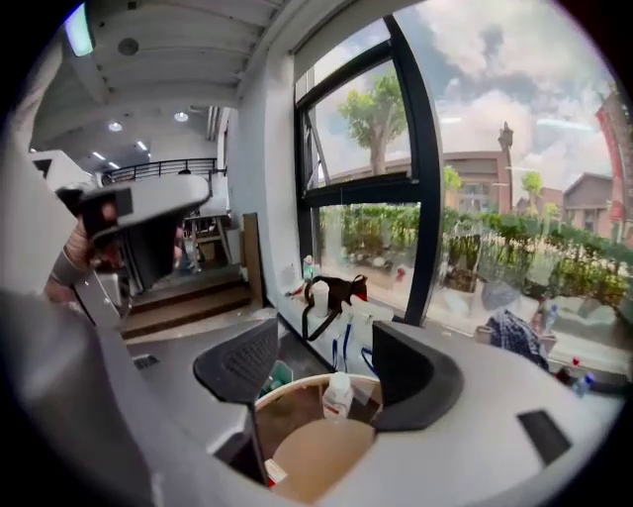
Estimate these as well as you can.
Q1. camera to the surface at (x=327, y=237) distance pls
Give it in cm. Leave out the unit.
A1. 119.5

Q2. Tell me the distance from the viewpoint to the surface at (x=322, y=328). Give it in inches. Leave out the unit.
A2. 27.4

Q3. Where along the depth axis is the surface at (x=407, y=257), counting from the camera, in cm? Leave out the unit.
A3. 68.6

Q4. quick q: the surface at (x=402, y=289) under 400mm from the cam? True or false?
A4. False

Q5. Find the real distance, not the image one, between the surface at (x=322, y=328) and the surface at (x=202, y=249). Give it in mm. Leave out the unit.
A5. 2519

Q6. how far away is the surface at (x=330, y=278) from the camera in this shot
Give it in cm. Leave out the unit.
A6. 86.6

